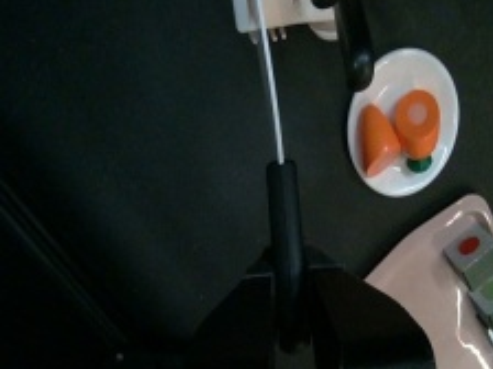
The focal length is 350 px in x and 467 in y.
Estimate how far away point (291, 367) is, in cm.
37.7
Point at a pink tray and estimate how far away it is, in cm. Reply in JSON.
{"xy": [447, 308], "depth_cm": 35.3}
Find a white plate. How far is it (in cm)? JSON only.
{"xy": [395, 84], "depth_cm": 29.1}
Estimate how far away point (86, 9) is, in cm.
28.4
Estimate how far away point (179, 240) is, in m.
0.339
